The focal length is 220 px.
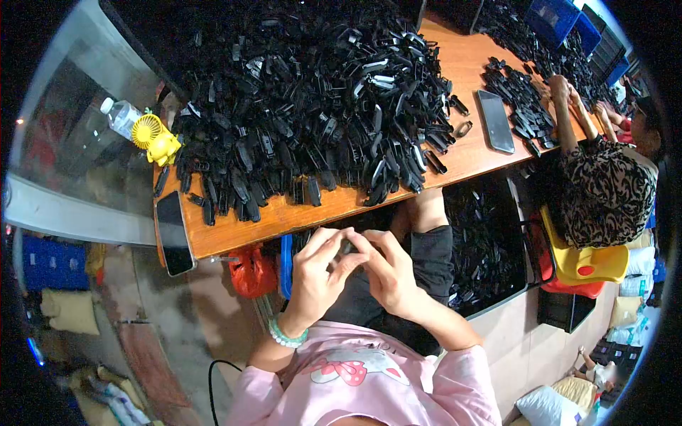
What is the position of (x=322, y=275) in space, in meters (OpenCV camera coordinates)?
(-0.017, 0.071, 0.236)

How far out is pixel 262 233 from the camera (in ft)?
1.169

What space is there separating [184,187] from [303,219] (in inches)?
10.48

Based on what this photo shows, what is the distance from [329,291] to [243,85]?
1.225 ft

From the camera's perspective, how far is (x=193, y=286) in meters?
0.893

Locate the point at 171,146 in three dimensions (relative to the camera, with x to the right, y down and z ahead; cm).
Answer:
(-33.3, -13.1, 32.8)

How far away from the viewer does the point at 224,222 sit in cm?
36.3

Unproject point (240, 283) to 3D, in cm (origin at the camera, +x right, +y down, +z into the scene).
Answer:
(-39.3, 29.1, 78.9)

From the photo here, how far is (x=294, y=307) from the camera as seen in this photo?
24.9 cm

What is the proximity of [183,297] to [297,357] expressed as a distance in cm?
90.8

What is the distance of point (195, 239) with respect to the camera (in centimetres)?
35.8

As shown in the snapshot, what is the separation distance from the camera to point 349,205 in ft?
1.179

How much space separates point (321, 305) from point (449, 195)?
0.694 metres

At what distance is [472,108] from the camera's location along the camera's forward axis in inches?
15.28

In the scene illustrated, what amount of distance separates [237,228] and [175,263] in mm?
231

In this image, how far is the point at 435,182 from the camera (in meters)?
0.355

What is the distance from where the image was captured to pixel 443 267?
1.364 ft

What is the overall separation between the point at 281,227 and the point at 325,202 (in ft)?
0.276
